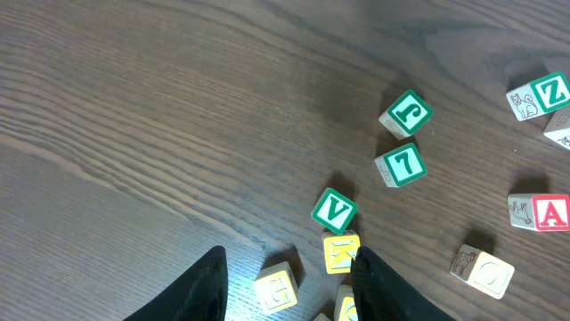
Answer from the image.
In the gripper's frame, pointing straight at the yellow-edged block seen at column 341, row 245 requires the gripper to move down.
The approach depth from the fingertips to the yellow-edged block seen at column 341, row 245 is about 5 inches.
